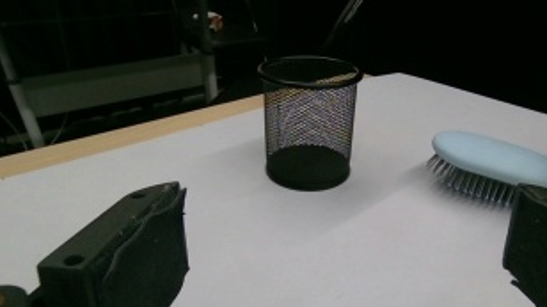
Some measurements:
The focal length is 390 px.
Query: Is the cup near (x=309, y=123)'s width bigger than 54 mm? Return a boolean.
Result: true
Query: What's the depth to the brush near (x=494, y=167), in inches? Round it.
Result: Depth: 13 in.
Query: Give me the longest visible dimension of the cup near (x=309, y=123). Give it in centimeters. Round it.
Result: I'd guess 13 cm.
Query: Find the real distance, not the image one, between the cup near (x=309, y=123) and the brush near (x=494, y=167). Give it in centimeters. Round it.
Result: It's about 16 cm.
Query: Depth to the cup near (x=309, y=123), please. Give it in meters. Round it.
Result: 0.32 m, roughly.
